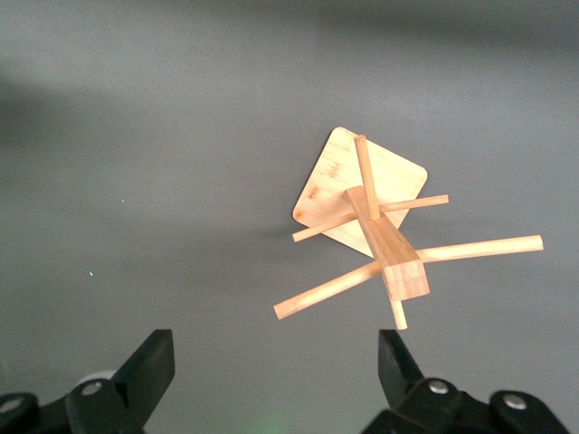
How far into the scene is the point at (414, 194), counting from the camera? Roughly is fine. 0.54 metres.
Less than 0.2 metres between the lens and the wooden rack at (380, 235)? No.
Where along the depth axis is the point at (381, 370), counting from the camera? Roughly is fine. 0.14 metres.
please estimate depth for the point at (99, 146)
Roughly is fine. 0.57 metres.
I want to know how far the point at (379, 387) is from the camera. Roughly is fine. 0.62 metres.
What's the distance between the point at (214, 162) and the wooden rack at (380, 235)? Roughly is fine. 0.35 metres.
